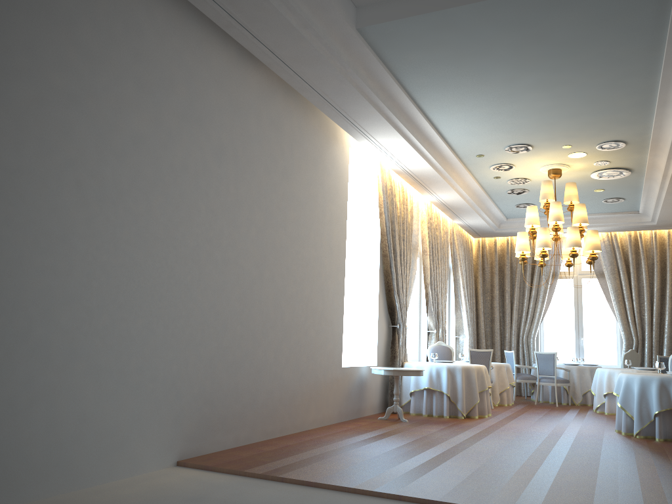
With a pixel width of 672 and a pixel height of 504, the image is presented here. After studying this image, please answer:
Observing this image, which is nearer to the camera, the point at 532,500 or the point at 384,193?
the point at 532,500

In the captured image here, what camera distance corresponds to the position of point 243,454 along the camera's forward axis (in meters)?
5.60

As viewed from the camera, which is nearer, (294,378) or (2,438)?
(2,438)

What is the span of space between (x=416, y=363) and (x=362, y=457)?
417 centimetres

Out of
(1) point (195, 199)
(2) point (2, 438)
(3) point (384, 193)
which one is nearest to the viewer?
(2) point (2, 438)

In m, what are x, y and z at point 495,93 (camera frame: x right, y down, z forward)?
(2.04, -2.02, 7.43)

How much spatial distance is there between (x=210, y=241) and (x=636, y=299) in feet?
38.1

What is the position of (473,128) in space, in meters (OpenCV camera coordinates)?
(2.04, -1.83, 8.61)

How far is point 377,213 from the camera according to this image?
9992 mm

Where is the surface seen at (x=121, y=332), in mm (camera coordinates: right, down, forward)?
(-1710, 642, 4646)

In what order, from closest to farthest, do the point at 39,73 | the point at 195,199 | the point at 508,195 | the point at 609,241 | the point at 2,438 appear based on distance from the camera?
1. the point at 2,438
2. the point at 39,73
3. the point at 195,199
4. the point at 508,195
5. the point at 609,241

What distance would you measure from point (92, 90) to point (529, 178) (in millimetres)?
8565

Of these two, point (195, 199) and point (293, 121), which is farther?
point (293, 121)

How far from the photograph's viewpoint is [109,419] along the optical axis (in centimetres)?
450

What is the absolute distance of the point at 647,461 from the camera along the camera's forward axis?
6.04 metres

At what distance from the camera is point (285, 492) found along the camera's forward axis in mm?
4383

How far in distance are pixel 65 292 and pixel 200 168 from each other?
1.92 metres

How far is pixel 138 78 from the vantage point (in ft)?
16.1

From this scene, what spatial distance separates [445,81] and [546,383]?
761 centimetres

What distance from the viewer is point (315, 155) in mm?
7838

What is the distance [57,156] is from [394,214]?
6.66 meters

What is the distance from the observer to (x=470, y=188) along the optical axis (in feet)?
38.0

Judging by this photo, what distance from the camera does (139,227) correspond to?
15.9 ft
